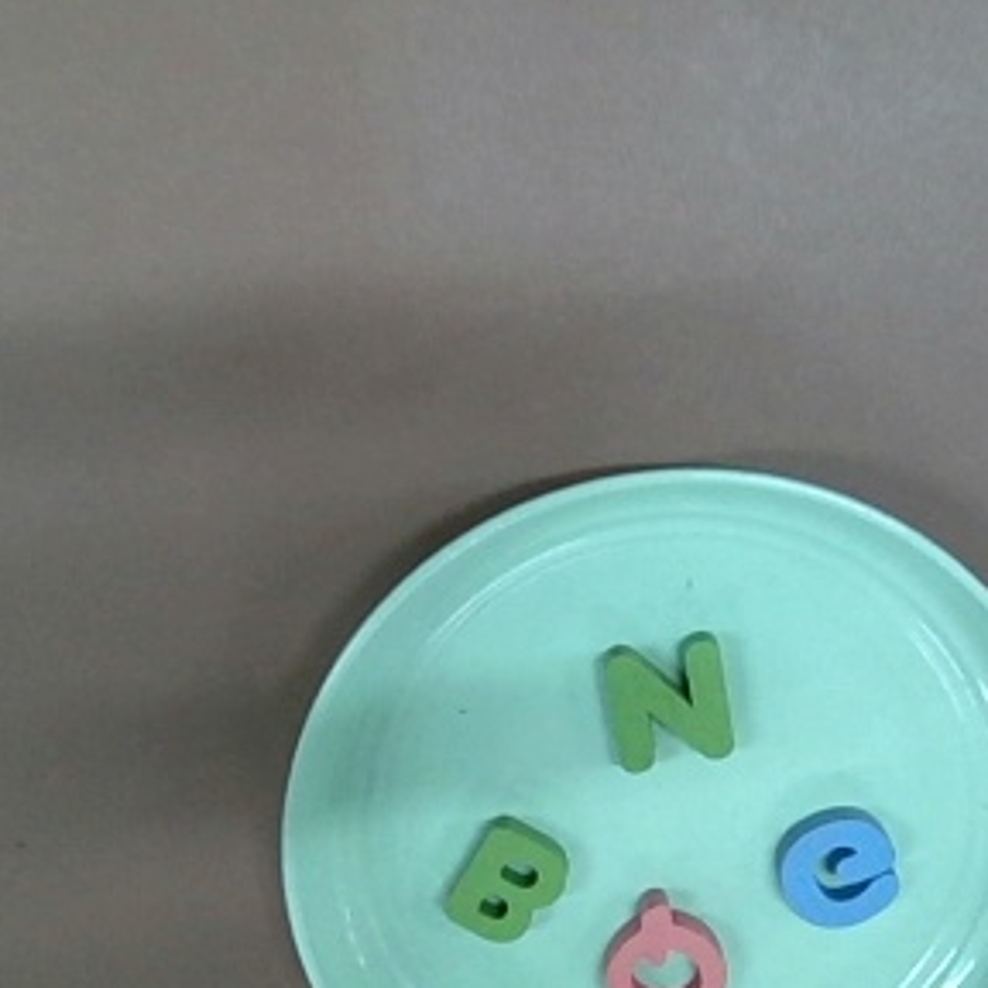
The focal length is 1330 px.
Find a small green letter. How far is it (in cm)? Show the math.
Location: (687, 704)
Endpoints: (607, 711), (726, 695)
Apparent size = sqrt((726 - 607)**2 + (711 - 695)**2) = 120 px
Actual size ~ 3.0 cm
Distance = focal length * actual size / apparent size = 1330 * 3.0 / 120 = 33.2 cm
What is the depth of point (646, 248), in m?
0.317
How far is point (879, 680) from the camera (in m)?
0.339
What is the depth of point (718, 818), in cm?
34.8
